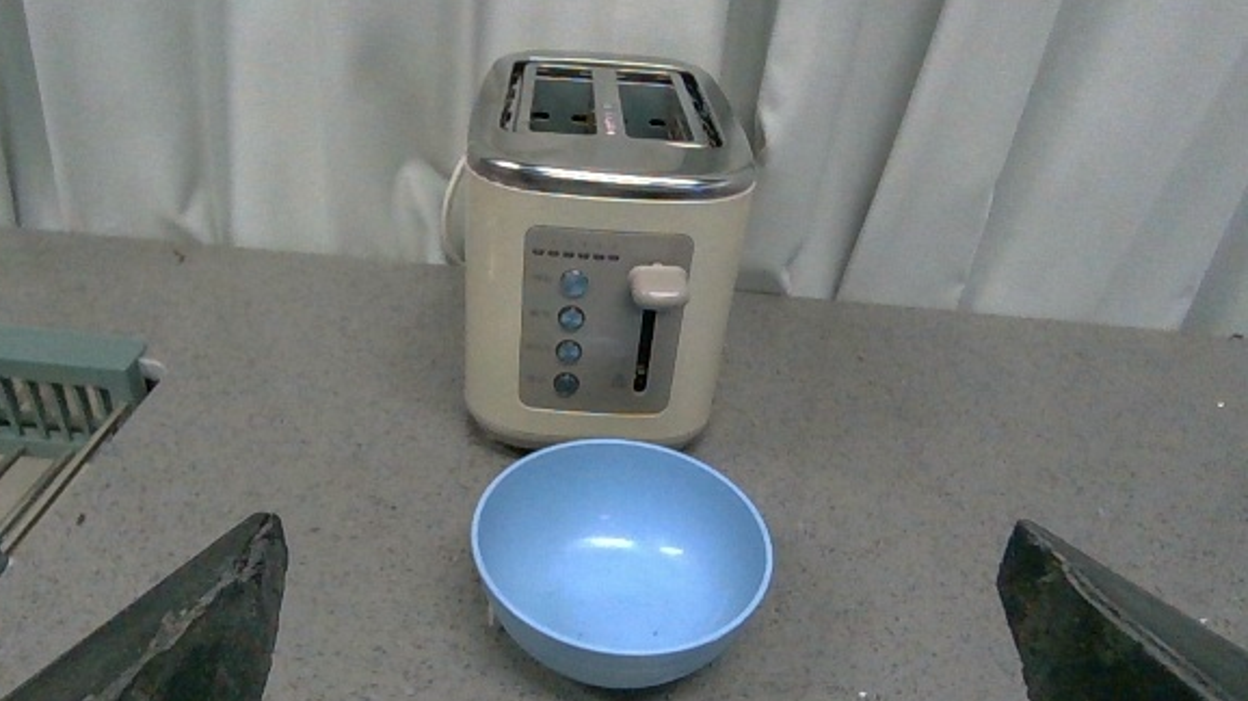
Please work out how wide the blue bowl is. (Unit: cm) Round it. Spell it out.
Thirteen centimetres.
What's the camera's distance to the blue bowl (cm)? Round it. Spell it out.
Forty-five centimetres.
